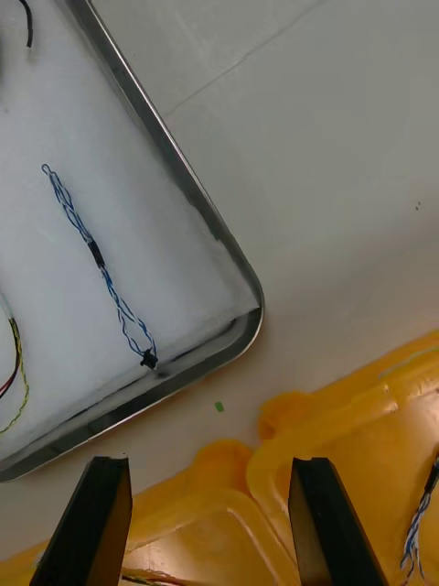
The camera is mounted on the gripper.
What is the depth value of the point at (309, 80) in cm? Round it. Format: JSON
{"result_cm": 23}
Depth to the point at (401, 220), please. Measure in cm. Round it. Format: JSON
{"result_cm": 23}
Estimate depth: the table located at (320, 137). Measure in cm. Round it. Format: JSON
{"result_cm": 23}
